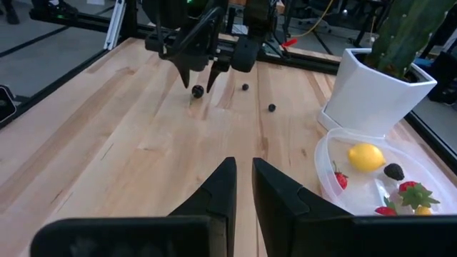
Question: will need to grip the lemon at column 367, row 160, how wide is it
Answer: ~5.0 centimetres.

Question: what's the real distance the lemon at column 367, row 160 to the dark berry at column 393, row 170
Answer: ~4.8 centimetres.

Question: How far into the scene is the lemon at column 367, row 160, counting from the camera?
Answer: ~35.1 centimetres.

